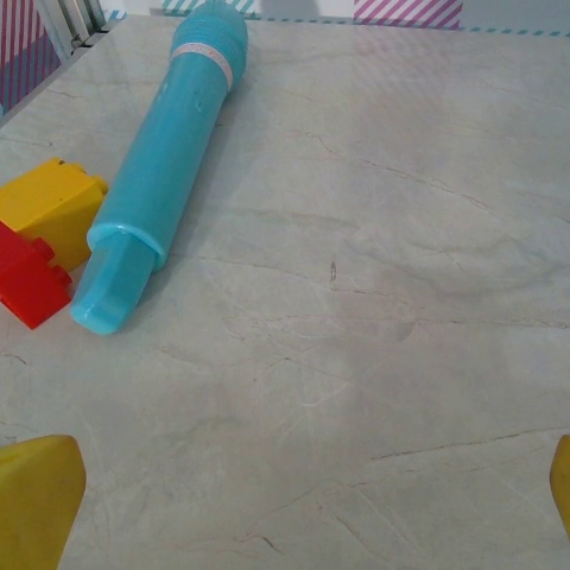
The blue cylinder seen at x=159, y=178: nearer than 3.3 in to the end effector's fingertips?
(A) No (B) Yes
(A) No

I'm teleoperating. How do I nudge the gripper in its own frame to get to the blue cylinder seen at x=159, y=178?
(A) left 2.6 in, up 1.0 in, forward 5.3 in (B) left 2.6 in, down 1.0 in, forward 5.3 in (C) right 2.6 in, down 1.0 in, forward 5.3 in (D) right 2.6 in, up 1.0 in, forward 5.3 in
(A) left 2.6 in, up 1.0 in, forward 5.3 in

